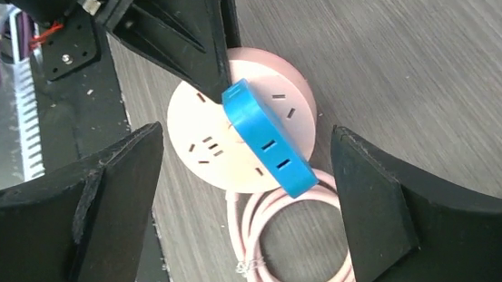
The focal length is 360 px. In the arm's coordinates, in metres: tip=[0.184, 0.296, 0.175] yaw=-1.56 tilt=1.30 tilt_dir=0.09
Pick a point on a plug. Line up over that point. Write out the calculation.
Plug: at (268, 141)
Going straight down, the gripper lands at: (260, 149)
Gap right in the picture ≈ 0.004 m
Gap up in the picture ≈ 0.004 m
Picture right, in the arm's axes = (cos(yaw), sin(yaw)) = (cos(-1.56), sin(-1.56)) = (0.011, -1.000)
Picture up, in the arm's axes = (-sin(yaw), cos(yaw)) = (1.000, 0.011)
Move = gap right × picture right + gap up × picture up = 0.004 × (0.011, -1.000) + 0.004 × (1.000, 0.011) = (0.004, -0.004) m
New position = tip + move = (0.184, 0.296) + (0.004, -0.004) = (0.188, 0.292) m
Length of the move = √(0.004² + (-0.004)²) = 0.006 m
Lined up before moving (within 0.02 m)? 0.006 < 0.02, so yes
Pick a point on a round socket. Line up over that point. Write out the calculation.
Round socket: at (191, 128)
Going straight down, the gripper lands at: (260, 149)
Gap right in the picture ≈ -0.061 m
Gap up in the picture ≈ 0.030 m
Picture right, in the arm's axes = (cos(yaw), sin(yaw)) = (cos(-1.56), sin(-1.56)) = (0.011, -1.000)
Picture up, in the arm's axes = (-sin(yaw), cos(yaw)) = (1.000, 0.011)
Move = gap right × picture right + gap up × picture up = -0.061 × (0.011, -1.000) + 0.030 × (1.000, 0.011) = (0.029, 0.061) m
New position = tip + move = (0.184, 0.296) + (0.029, 0.061) = (0.213, 0.357) m
Length of the move = √(0.029² + 0.061²) = 0.068 m
Lined up before moving (within 0.02 m)? 0.068 ≥ 0.02, so no
